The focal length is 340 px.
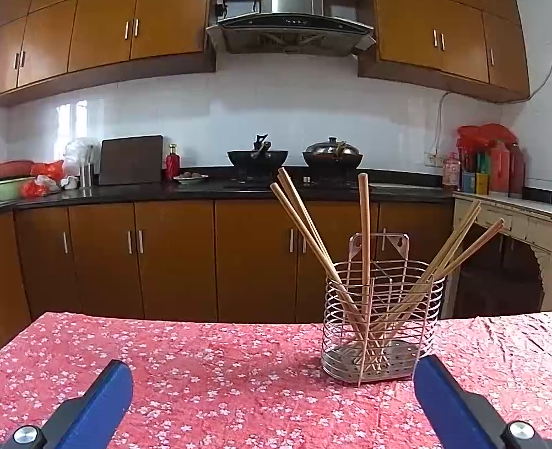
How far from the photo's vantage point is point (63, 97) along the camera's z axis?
1885mm

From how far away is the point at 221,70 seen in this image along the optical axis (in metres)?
1.92

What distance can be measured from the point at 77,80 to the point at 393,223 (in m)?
1.97

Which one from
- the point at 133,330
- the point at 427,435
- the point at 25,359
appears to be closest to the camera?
the point at 427,435

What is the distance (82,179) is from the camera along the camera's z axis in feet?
6.16

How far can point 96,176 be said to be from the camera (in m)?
1.93

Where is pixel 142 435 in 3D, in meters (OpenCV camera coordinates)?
(-0.130, 0.199, 0.262)

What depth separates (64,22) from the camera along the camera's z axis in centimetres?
145.1

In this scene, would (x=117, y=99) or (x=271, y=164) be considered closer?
(x=271, y=164)

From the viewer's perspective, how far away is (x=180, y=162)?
1.99m

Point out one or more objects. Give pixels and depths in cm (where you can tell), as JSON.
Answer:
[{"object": "wire utensil caddy", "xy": [382, 332]}, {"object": "red floral tablecloth", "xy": [248, 434], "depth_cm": 27.8}]

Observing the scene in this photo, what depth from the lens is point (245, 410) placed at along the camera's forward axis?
12.39 inches

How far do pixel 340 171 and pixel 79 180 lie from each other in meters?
1.57

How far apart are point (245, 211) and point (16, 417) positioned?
1.28 metres

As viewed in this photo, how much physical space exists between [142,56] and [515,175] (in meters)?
2.25

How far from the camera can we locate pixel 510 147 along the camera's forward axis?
174.2cm

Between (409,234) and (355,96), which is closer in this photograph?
(409,234)

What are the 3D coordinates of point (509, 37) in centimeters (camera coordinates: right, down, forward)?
(149.8, -127.4, 157.1)
